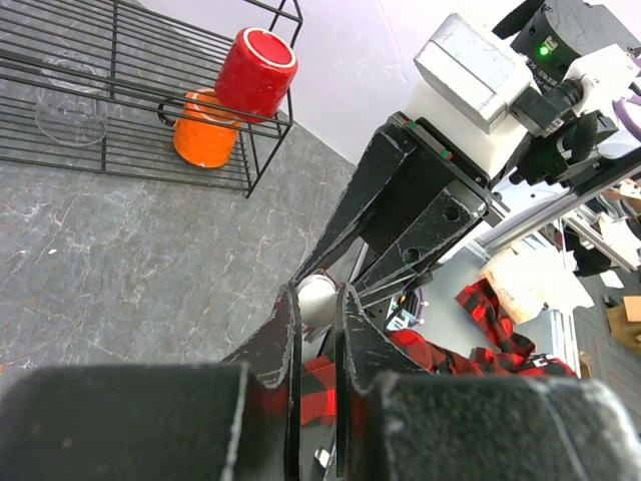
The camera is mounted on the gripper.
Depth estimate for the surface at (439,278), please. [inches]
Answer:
about 30.9 inches
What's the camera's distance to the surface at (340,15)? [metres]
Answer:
about 0.701 metres
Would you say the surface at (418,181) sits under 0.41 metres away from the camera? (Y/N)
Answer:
Y
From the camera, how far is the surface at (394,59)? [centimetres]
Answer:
about 72.1 centimetres
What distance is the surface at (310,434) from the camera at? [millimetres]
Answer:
about 499 millimetres
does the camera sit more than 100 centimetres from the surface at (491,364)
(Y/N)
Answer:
N
